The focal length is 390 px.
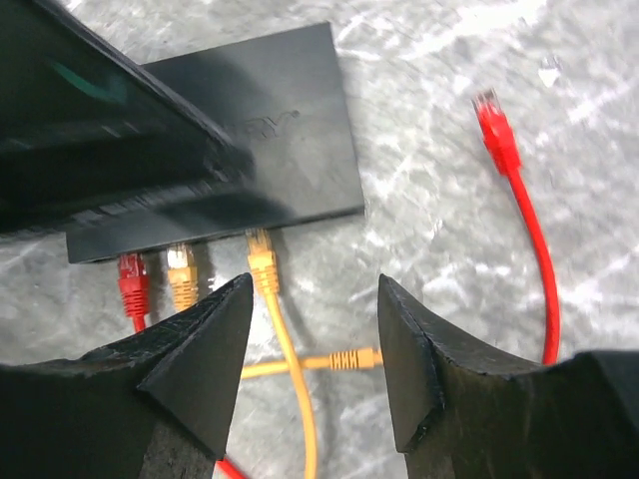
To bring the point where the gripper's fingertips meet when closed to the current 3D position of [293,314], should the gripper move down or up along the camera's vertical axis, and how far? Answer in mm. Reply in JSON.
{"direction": "down", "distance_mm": 24}

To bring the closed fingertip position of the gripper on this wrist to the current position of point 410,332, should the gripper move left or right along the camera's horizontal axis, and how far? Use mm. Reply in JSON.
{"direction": "right", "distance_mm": 24}

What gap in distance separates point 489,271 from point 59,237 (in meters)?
0.250

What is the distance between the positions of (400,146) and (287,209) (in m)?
0.075

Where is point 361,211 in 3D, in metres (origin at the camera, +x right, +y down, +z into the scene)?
(0.018, -0.013, 0.201)

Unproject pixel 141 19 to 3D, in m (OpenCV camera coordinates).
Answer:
(-0.114, -0.134, 0.239)

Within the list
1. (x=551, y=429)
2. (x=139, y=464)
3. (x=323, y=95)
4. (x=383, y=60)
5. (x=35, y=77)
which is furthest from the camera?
(x=383, y=60)

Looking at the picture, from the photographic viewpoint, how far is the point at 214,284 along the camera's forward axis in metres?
0.223

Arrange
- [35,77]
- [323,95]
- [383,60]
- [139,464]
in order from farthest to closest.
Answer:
[383,60] → [323,95] → [35,77] → [139,464]

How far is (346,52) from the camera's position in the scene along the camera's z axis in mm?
226

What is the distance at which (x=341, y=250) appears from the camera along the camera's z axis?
217 mm

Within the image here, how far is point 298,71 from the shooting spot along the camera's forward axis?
0.659 feet

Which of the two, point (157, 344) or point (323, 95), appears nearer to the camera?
point (157, 344)

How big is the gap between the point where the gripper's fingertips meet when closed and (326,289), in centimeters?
6.8

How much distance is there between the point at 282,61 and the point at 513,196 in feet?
0.465

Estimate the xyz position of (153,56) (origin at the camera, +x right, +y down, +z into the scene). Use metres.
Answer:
(-0.106, -0.110, 0.237)

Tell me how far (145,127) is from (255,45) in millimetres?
113

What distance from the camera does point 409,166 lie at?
0.714ft

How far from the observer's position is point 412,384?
85 mm

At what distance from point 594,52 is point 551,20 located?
29 mm

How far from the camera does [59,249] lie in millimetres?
233

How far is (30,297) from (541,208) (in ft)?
0.977

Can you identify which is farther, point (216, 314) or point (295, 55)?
point (295, 55)

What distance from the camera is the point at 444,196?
0.215 meters

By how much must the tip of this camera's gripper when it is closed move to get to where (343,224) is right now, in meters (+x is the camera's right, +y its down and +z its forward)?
(0.015, -0.026, 0.069)

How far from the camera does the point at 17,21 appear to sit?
93 millimetres

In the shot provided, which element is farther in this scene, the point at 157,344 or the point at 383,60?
the point at 383,60
